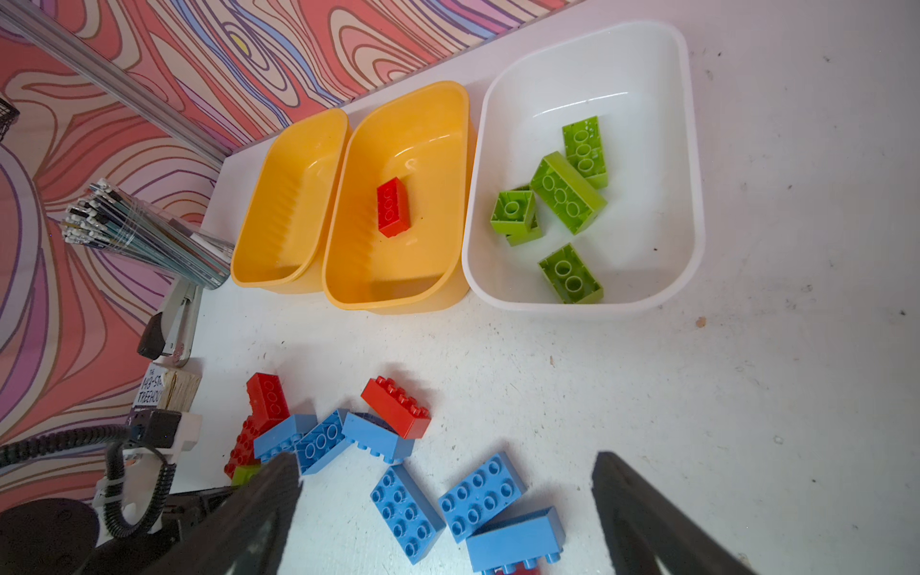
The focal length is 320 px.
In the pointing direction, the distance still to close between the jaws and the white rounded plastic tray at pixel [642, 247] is 19.0 centimeters.
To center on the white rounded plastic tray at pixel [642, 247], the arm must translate right.
